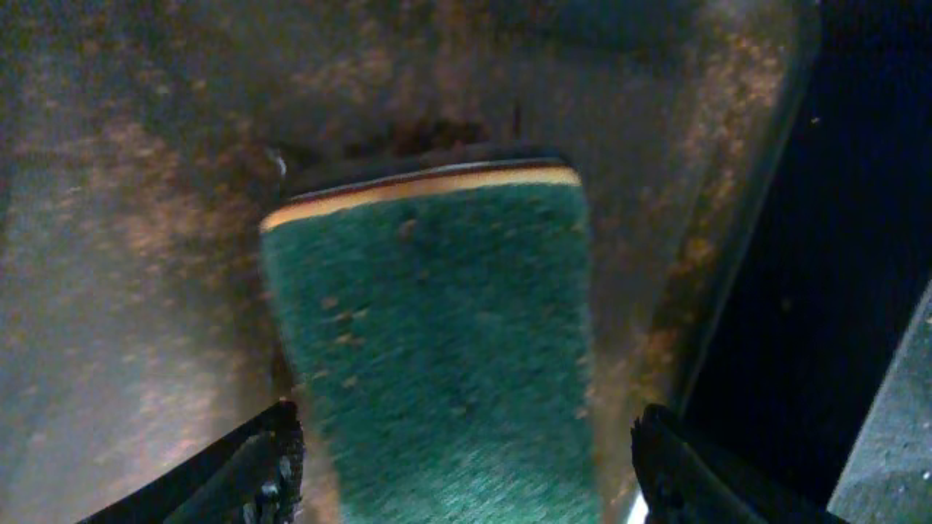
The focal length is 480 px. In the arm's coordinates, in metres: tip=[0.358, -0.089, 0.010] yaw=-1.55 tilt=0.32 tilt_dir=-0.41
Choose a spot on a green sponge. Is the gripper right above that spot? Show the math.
Green sponge: pixel (428, 268)
Spot straight below the gripper: (466, 429)
Offset right in the image: about -0.008 m
Offset up in the image: about 0.035 m
Image right, in the arm's axes = (cos(yaw), sin(yaw)) = (cos(-1.55), sin(-1.55)) = (0.021, -1.000)
Image up, in the arm's axes = (-sin(yaw), cos(yaw)) = (1.000, 0.021)
Move = offset right * image right + offset up * image up = -0.008 * (0.021, -1.000) + 0.035 * (1.000, 0.021) = (0.035, 0.009) m
New position = tip + move = (0.358, -0.089) + (0.035, 0.009) = (0.393, -0.080) m
Distance to move = sqrt(0.035^2 + 0.009^2) = 0.036 m
Lined up (within 0.02 m)? 0.036 >= 0.02, so no
